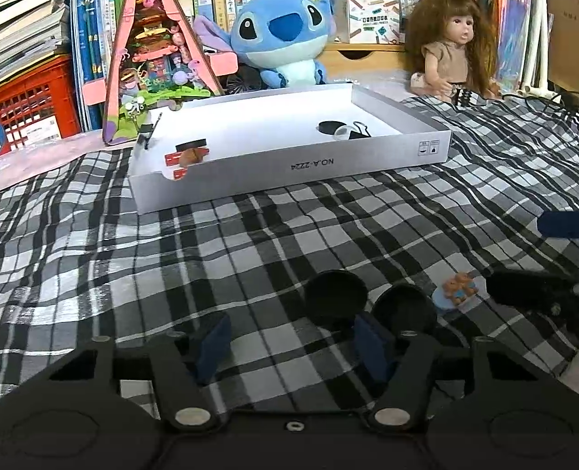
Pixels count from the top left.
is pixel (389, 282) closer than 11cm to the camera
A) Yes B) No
B)
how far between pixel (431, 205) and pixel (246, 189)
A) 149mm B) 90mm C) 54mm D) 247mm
A)
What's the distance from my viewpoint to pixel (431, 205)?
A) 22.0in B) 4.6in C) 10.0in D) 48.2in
C)
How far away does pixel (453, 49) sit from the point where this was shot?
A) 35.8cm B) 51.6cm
B)
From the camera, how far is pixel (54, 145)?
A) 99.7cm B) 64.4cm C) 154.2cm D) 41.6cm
D)
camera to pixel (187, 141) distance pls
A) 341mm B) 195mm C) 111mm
A)
